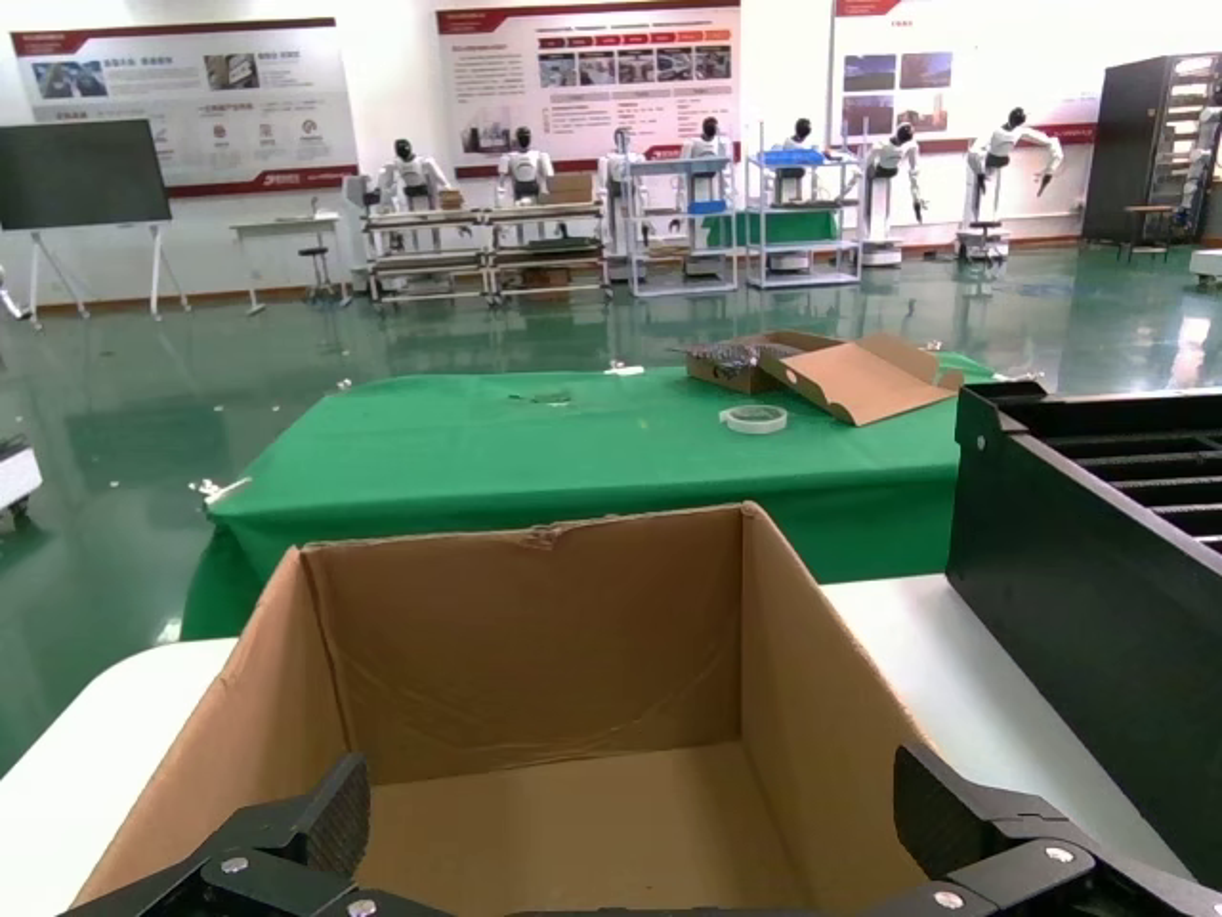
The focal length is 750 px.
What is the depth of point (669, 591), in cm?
41.1
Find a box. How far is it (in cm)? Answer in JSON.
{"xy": [634, 715], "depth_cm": 44.0}
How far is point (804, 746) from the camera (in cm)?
33.9
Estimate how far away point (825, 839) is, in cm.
32.0
